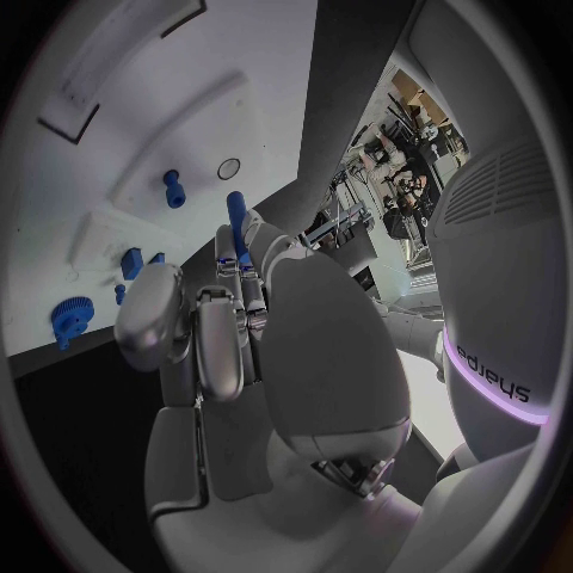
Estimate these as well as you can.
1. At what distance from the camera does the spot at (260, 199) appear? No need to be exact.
Roughly 23 centimetres
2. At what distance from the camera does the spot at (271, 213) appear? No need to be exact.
Roughly 30 centimetres
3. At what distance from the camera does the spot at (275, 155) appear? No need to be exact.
Roughly 16 centimetres
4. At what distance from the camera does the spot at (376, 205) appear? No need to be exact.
Roughly 268 centimetres
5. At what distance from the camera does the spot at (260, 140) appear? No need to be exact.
Roughly 13 centimetres
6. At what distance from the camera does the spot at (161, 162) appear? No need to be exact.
Roughly 8 centimetres
